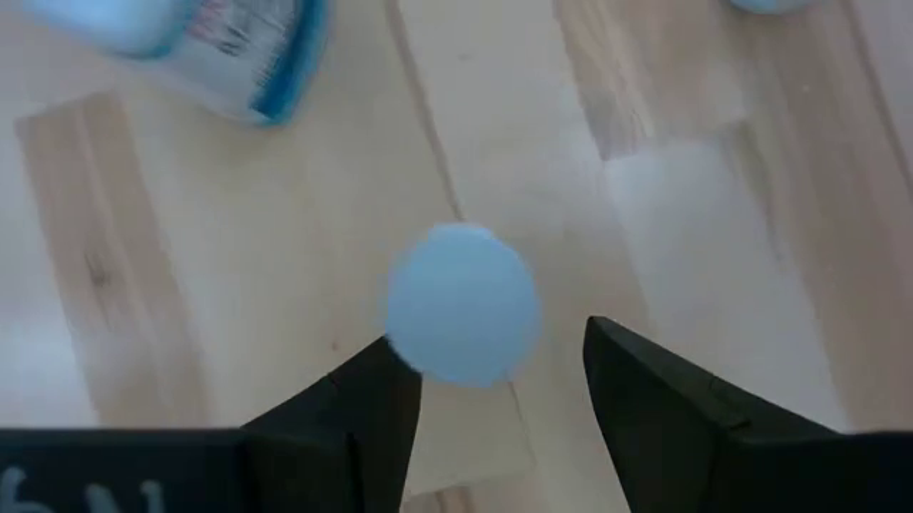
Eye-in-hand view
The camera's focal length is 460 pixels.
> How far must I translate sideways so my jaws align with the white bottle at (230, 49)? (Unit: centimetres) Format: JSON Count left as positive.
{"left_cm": 6.5}
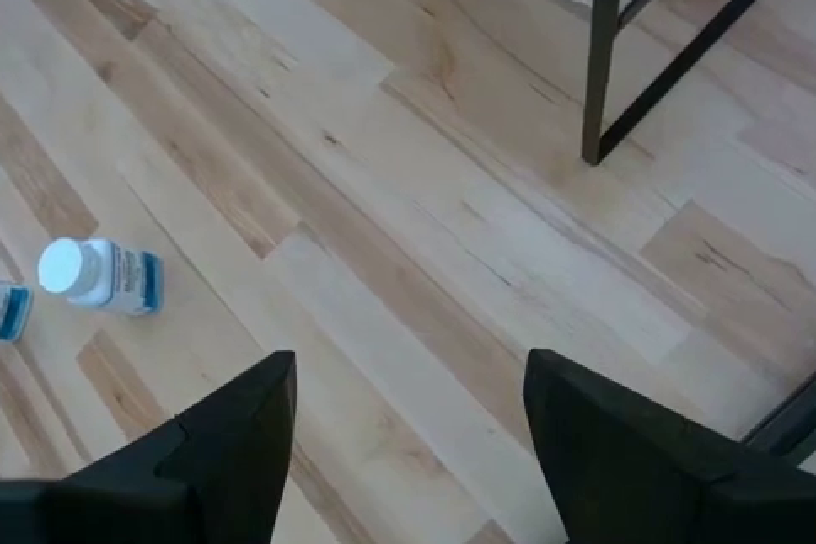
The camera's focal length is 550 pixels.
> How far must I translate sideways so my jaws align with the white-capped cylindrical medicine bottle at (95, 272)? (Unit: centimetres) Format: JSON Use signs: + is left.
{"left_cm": 19.9}
